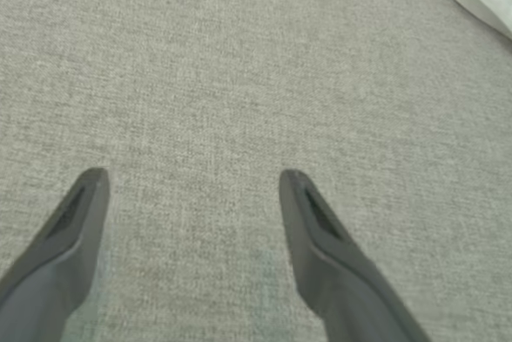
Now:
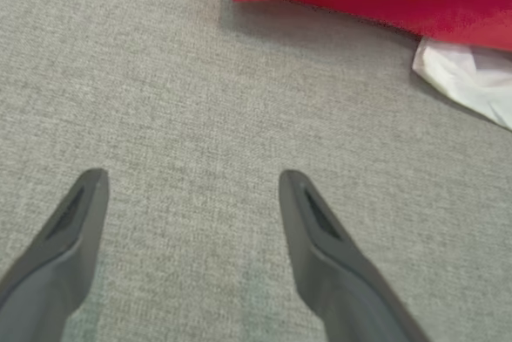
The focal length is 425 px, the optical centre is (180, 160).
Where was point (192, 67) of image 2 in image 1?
[117, 38]
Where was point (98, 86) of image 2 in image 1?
[10, 64]
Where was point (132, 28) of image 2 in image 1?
[51, 0]
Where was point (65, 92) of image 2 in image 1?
out of view
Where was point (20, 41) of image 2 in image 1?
out of view
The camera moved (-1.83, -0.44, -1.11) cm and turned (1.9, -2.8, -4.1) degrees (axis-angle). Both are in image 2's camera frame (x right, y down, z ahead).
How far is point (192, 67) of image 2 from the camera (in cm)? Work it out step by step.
Same point in image 1: (117, 38)
Lens distortion: small
With the camera's turn undone = (117, 38) rotated by (-1.9, 2.8, 4.1) degrees = (147, 50)
Parallax in x = 147 - 192 = -45 px
Pixels from centre = 147 - 180 = -33 px
Depth = (focal length * move right - pixels from centre * move ahead) / parallax = (425 * (-1.83) - (-33) * (-1.11)) / (-45) = (-777.75 - 36.63) / (-45) = -814.38 / (-45) = 18.1 cm
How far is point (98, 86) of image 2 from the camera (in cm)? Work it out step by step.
Same point in image 1: (10, 64)
Lens distortion: small
With the camera's turn undone = (10, 64) rotated by (-1.9, 2.8, 4.1) degrees = (41, 69)
Parallax in x = 41 - 98 = -57 px
Pixels from centre = 41 - 180 = -139 px
Depth = (focal length * move right - pixels from centre * move ahead) / parallax = (425 * (-1.83) - (-139) * (-1.11)) / (-57) = (-777.75 - 154.29) / (-57) = -932.04 / (-57) = 16.4 cm
